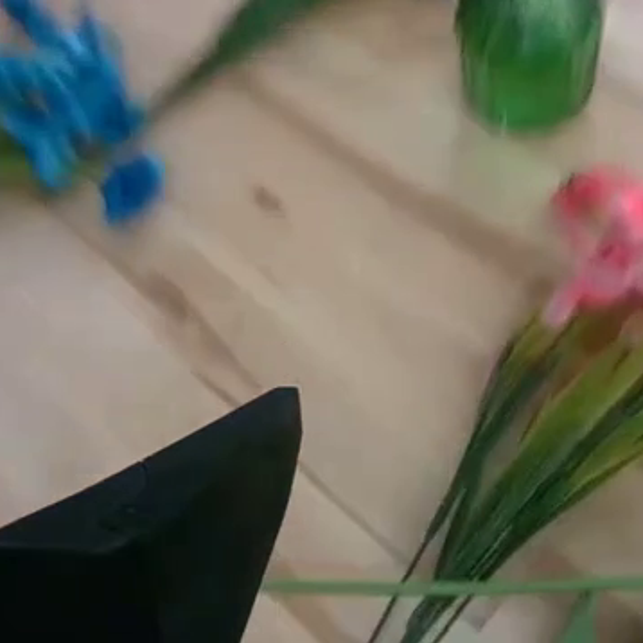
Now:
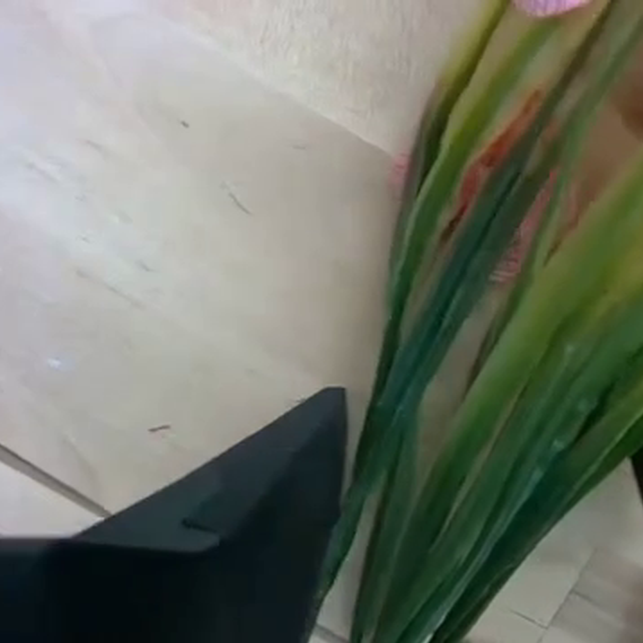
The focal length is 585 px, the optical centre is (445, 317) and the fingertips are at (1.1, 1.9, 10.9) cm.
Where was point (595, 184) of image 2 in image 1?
[569, 377]
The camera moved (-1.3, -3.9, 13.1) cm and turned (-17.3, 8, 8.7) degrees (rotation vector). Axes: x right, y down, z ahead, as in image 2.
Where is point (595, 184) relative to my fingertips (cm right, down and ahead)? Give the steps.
Same point in image 1: (569, 377)
Lens distortion: small
Corrected for the turn = (569, 377) rotated by (17.3, -8, -8.7) degrees = (481, 186)
Disparity in x = 481 - 595 = -114 px
Pixels from centre = 481 - 445 = 36 px
Depth = (focal length * move right - pixels from centre * move ahead) / disparity = (585 * (-1.3) - 36 * 13.1) / (-114) = (-760.5 - 471.6) / (-114) = -1232.1 / (-114) = 10.8 cm
Right of the camera = (x - centre x) * depth / focal length = (595 - 445) * 10.8 / 585 = 2.8 cm
Down from the camera = (y - centre y) * depth / focal length = (184 - 317) * 10.8 / 585 = -2.5 cm
Offset = (right, down, depth) - fingertips = (2.8, -2.5, 10.8) - (1.1, 1.9, 10.9) = (1.7, -4.4, -0.1) cm
Between the fingers? no
